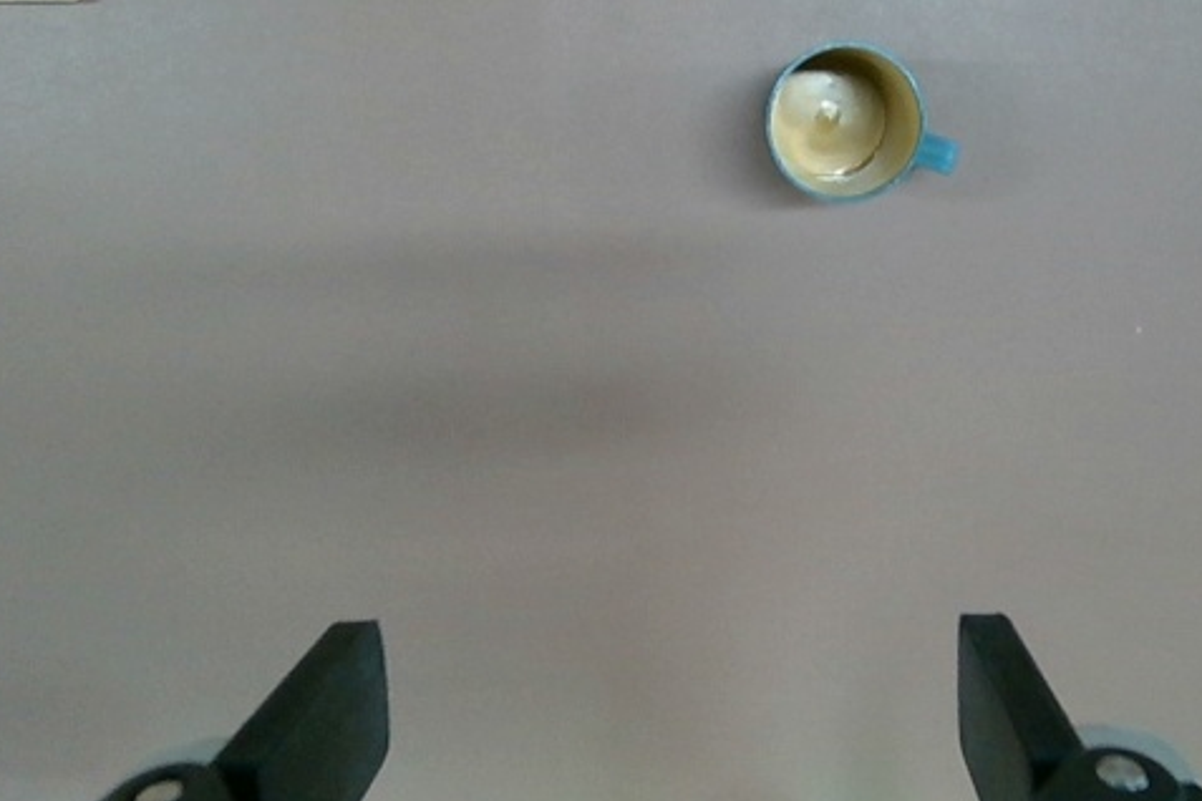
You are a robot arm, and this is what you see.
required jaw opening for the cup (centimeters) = 9.2
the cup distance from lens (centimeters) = 58.3
